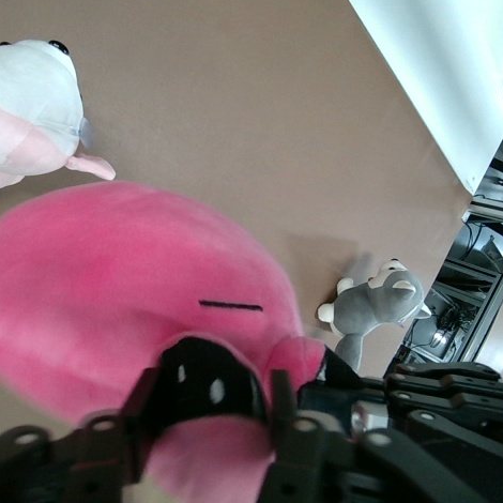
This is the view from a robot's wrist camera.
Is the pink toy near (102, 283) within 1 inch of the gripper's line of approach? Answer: No
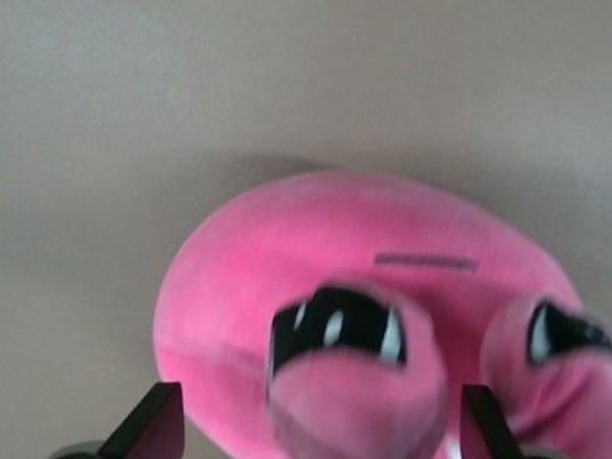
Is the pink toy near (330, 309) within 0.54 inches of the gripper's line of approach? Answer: No
